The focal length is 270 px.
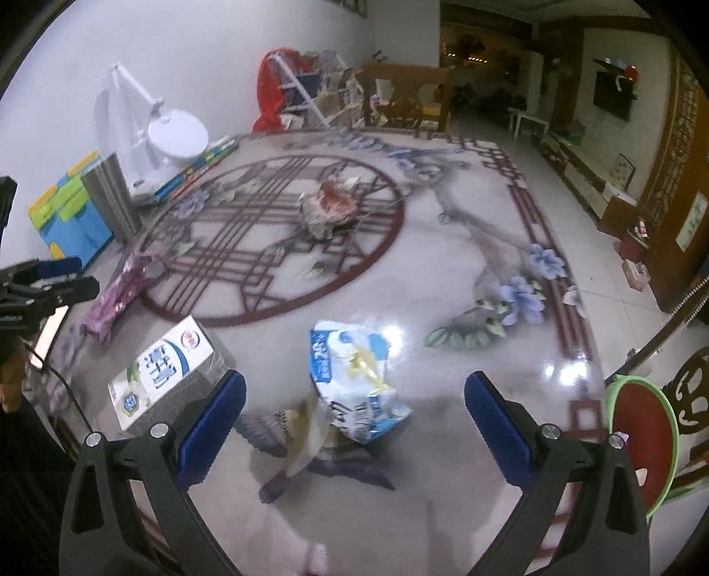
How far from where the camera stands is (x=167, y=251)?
0.33 meters

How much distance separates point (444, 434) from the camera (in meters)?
0.17

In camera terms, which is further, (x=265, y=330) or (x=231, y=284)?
(x=231, y=284)

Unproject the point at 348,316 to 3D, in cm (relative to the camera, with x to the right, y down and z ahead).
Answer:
(-0.6, 1.6, 24.1)

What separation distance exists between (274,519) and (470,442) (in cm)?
14.7

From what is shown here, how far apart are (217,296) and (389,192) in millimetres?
278

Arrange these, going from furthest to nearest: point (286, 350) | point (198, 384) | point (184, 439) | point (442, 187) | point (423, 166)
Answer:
point (423, 166) → point (442, 187) → point (286, 350) → point (198, 384) → point (184, 439)

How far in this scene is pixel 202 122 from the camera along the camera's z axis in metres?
0.65

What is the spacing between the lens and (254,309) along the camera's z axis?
0.25 m

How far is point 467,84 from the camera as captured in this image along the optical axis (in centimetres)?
358.2

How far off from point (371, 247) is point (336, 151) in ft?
1.09

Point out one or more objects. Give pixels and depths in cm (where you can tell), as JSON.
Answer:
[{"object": "pink wrapper", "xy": [119, 297]}, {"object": "white milk carton", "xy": [165, 372], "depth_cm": 16.6}, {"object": "white desk lamp", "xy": [173, 132], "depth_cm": 41.0}, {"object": "ribbed metal cup", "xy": [115, 195]}]

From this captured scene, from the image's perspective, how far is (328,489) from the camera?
14.9 cm

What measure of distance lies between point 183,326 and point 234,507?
0.15 meters

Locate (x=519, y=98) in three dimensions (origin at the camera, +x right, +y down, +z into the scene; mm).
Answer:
(2776, -3379, 3013)

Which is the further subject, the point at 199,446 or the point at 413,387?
the point at 413,387

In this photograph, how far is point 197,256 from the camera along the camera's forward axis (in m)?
0.31

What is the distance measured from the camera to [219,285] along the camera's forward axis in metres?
0.28
